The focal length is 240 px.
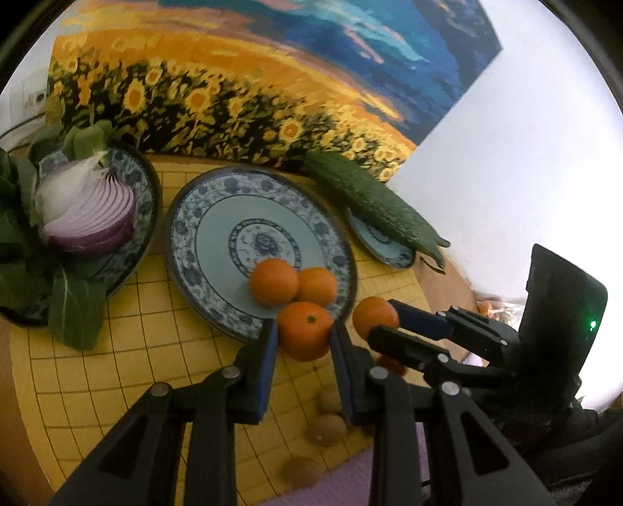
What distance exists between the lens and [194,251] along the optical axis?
0.537 feet

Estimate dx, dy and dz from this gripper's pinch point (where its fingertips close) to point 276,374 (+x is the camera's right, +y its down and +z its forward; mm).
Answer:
(-18, 44, 29)

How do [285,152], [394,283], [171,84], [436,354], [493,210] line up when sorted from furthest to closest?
1. [493,210]
2. [394,283]
3. [285,152]
4. [171,84]
5. [436,354]

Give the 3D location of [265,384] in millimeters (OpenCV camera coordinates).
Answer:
(-13, 42, 77)

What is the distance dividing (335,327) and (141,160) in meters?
0.200

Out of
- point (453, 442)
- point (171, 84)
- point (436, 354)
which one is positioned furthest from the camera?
point (171, 84)

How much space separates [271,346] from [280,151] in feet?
0.773

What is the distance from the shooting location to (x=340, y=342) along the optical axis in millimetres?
98

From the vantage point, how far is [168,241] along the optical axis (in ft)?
0.467

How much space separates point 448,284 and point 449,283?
1.1 centimetres

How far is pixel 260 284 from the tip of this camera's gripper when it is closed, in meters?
0.044

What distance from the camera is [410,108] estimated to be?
25.0cm

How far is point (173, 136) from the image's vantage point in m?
0.188

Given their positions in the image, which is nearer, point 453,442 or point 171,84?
point 453,442

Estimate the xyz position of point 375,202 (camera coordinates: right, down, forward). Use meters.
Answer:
(0.089, -0.075, 0.266)

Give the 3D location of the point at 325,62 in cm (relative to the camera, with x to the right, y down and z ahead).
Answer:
(2.5, -20.2, 17.2)

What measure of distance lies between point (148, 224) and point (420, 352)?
0.197 m

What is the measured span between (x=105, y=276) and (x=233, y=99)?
0.188 m

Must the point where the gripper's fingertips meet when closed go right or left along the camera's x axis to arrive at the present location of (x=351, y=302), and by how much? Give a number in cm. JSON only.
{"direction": "right", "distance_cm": 4.5}

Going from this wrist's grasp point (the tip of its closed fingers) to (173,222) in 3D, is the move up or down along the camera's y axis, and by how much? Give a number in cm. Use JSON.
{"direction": "up", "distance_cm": 6.6}

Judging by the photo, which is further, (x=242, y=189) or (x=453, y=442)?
(x=242, y=189)

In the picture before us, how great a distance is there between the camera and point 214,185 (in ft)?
0.643

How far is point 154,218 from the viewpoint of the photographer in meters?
0.145

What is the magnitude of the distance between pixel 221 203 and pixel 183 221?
44mm

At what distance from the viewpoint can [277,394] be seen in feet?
0.500

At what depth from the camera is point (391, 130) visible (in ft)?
0.917

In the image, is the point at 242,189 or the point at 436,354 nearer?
the point at 436,354
